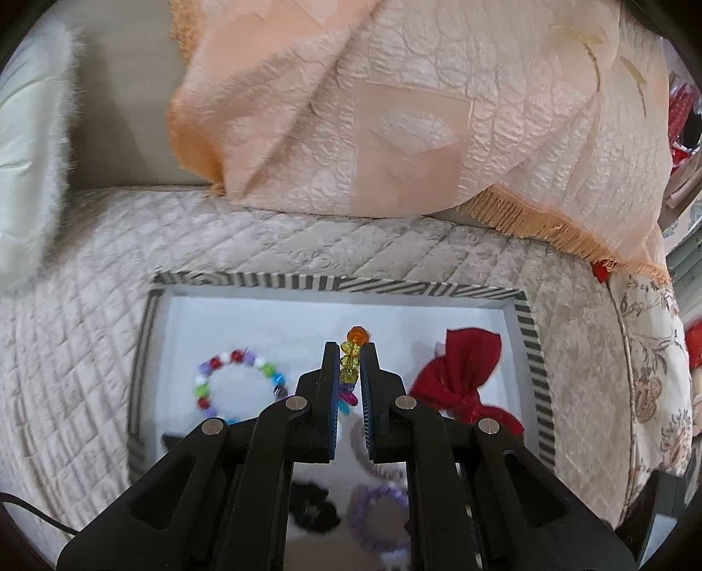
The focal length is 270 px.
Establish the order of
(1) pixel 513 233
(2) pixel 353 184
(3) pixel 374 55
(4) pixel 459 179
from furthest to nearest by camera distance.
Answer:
(1) pixel 513 233 > (2) pixel 353 184 > (4) pixel 459 179 > (3) pixel 374 55

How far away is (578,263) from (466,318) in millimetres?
302

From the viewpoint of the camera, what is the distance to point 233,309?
204 millimetres

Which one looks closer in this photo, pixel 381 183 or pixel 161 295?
pixel 161 295

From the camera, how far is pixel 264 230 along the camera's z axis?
0.25m

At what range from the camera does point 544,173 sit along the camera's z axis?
0.668 ft

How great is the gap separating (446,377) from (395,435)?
139mm

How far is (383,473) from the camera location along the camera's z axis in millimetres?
162

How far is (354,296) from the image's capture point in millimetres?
215

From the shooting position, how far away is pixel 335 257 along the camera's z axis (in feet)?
0.82

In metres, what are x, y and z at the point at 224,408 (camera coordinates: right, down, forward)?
(-0.088, 0.087, 0.168)

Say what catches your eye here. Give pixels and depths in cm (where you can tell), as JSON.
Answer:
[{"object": "quilted sofa cover", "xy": [78, 333]}, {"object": "striped-rim tray", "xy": [333, 281], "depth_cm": 19.9}, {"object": "rainbow crystal bracelet", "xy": [354, 347]}]

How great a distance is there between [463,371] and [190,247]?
0.27 meters

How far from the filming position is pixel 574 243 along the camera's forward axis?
296mm

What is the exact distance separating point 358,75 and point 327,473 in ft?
1.00

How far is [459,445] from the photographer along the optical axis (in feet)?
0.20

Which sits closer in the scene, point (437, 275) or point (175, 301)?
point (175, 301)

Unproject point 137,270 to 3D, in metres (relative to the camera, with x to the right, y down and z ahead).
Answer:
(-0.209, -0.018, 0.209)
